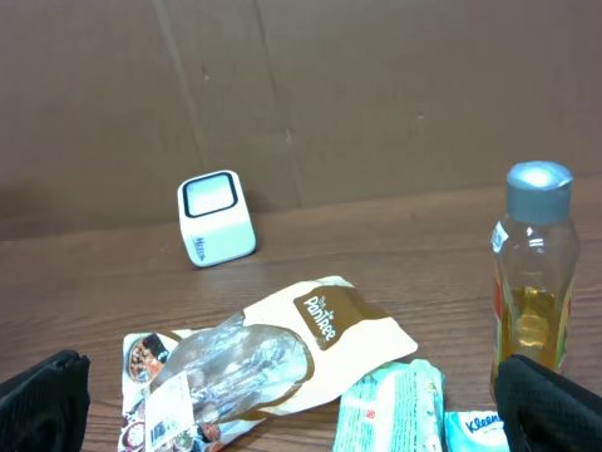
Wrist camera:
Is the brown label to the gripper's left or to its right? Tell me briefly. That's right.
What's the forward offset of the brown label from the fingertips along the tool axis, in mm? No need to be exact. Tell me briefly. Approximately 215 mm.
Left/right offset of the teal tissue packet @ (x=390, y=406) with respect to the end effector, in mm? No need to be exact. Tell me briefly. That's 57 mm right.
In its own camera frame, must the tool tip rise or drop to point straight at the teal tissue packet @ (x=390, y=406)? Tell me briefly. Nudge it down.
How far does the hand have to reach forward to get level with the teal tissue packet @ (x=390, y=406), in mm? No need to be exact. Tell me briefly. 119 mm more.
